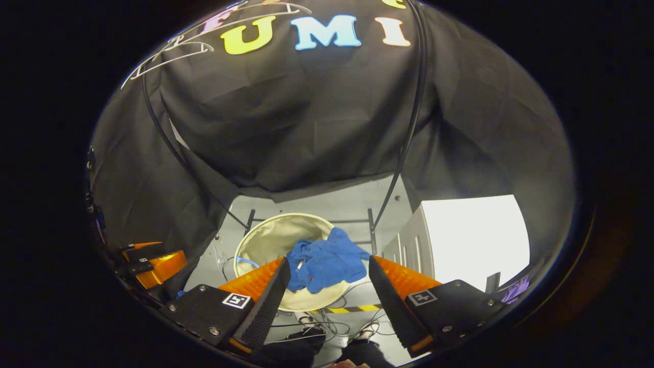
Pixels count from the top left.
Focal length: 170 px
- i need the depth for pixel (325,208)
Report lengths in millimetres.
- Its depth is about 1143 millimetres.
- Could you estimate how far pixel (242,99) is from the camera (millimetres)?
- 649 millimetres, roughly.
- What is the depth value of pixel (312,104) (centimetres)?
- 75.2 centimetres or so.
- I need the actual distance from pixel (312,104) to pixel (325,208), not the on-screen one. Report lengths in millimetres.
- approx 765 millimetres
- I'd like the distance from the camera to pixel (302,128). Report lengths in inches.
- About 33.4 inches.
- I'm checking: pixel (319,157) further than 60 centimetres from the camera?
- yes
